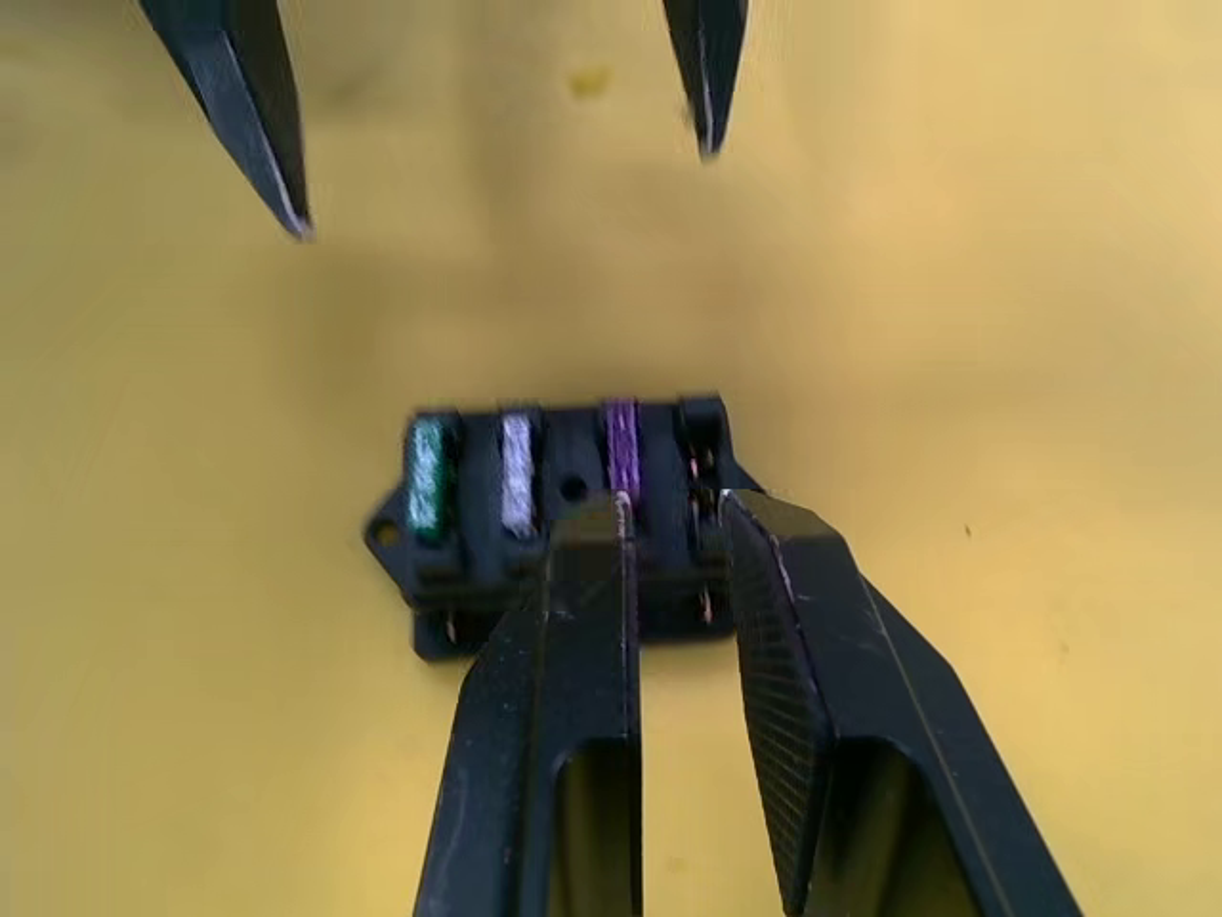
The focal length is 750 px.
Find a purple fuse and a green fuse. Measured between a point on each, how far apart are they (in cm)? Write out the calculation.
Purple fuse: pixel (621, 411), depth ~ 14.3 cm
Green fuse: pixel (426, 449), depth ~ 14.1 cm
Difference in the image plane ~ 3.7 cm
Depth difference = 14.3 - 14.1 = 0.2 cm
Distance = sqrt(difference in the image plane**2 + depth difference**2) = sqrt(3.7**2 + 0.2**2) = 3.7 cm
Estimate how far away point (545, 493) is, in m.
0.140
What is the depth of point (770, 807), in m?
0.073
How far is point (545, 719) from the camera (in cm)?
6.0
